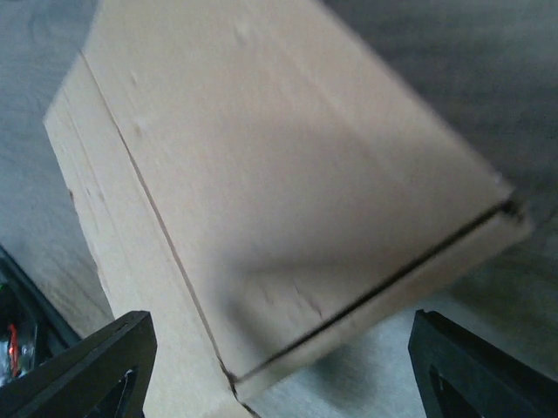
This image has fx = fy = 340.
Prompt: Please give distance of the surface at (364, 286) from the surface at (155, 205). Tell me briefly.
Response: About 85 millimetres apart.

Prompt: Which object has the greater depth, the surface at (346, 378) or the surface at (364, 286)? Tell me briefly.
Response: The surface at (346, 378) is the more distant one.

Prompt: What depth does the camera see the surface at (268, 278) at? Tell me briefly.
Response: About 97 millimetres.

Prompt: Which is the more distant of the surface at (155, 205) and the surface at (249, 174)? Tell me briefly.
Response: That's the surface at (155, 205).

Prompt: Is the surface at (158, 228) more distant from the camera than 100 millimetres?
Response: Yes

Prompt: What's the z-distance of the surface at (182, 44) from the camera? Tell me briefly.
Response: Around 123 millimetres.

